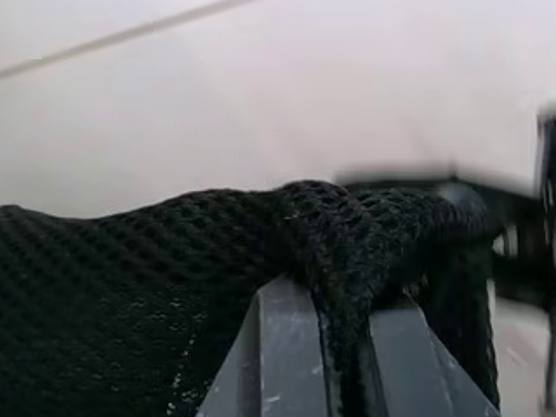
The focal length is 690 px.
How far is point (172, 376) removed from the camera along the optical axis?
0.108m

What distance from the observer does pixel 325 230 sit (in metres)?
0.093

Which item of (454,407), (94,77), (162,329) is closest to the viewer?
(454,407)

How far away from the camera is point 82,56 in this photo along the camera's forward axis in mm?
265

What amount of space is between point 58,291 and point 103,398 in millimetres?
24

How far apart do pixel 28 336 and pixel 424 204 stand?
73mm

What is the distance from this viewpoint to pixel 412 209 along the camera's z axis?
0.105 m

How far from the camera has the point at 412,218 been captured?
10.3 cm

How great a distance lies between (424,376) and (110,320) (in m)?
0.065

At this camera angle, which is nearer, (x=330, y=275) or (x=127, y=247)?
(x=330, y=275)

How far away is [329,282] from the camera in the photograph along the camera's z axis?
0.080 m

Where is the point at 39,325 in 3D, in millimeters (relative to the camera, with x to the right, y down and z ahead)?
(-43, 21, 122)

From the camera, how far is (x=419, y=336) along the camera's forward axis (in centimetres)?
7.4

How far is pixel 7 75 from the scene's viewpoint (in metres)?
0.241

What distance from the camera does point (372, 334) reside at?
73mm

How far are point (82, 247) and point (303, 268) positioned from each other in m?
0.059

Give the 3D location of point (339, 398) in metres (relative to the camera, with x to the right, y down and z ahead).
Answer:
(0.006, 0.019, 0.068)

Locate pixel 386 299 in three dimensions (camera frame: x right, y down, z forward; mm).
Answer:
(13, 11, 80)

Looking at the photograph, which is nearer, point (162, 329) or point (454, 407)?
point (454, 407)

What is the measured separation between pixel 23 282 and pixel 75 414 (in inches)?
1.15

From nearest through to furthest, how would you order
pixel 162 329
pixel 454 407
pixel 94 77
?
1. pixel 454 407
2. pixel 162 329
3. pixel 94 77

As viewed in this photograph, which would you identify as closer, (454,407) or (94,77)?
(454,407)

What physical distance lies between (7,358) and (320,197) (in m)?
0.064
